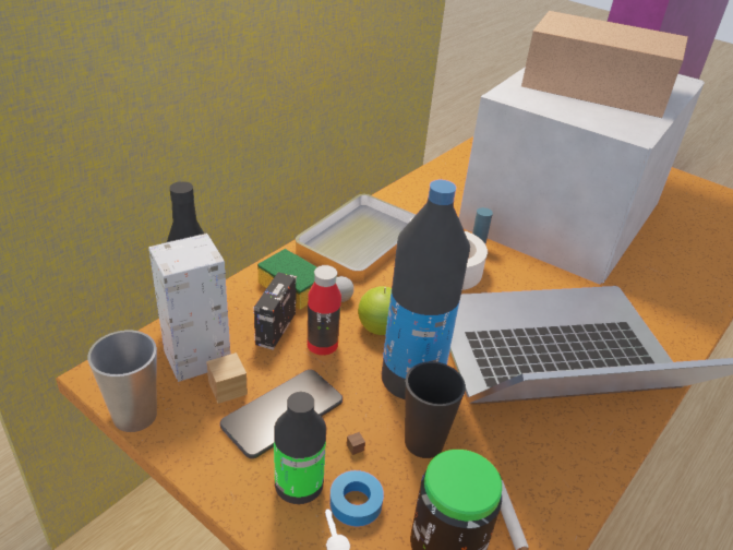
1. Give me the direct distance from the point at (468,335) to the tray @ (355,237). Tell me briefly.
Estimated: 30.7 centimeters.
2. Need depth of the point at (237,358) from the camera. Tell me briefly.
Its depth is about 92.0 centimeters.
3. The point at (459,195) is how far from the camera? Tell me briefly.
That's 137.7 centimeters.
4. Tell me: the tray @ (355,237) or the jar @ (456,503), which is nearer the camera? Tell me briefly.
It's the jar.
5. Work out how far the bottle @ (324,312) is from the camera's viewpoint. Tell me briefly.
About 94.5 centimeters from the camera.
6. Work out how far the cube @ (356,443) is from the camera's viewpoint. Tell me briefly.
It's 85.3 centimeters away.
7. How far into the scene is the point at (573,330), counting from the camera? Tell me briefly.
I'd estimate 106.1 centimeters.
